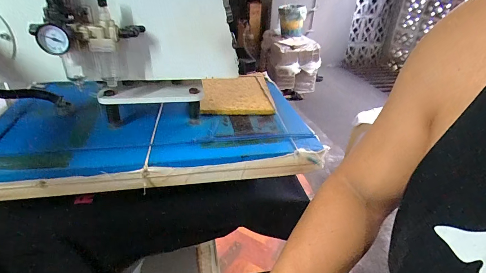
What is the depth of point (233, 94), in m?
0.655
